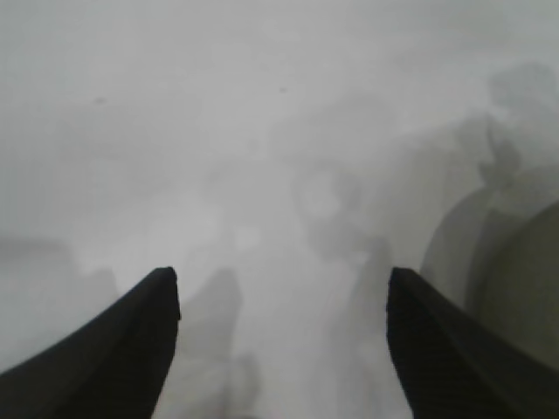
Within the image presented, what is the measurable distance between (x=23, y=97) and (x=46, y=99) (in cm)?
1.0

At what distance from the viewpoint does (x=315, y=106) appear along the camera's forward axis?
0.987 ft

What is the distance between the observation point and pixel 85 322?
0.683 ft

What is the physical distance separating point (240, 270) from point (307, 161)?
84mm

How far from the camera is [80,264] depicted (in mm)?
214

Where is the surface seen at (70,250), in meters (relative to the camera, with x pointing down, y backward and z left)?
(0.025, -0.214, 0.101)

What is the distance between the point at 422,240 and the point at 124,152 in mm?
198

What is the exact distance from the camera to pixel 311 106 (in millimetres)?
300

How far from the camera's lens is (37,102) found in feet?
0.74

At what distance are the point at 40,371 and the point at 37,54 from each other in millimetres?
207

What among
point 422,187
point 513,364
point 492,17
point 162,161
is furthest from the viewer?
point 492,17

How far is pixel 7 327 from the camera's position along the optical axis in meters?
0.20

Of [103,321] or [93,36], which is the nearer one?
[103,321]

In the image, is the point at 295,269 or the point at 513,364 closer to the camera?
the point at 513,364

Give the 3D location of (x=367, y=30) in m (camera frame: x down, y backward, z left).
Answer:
(-0.126, -0.342, -0.062)

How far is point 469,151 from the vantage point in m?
0.35

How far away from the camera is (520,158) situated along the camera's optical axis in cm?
37.1

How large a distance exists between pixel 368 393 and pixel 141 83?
8.55 inches

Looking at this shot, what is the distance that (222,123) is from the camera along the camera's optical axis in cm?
26.7

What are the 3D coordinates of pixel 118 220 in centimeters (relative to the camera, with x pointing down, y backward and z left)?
(1.1, -22.7, 8.3)

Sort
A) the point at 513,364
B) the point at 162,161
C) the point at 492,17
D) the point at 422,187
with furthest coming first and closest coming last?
the point at 492,17 > the point at 422,187 > the point at 162,161 > the point at 513,364

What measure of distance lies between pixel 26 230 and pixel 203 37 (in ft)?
0.49

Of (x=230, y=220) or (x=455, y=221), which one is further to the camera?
(x=455, y=221)
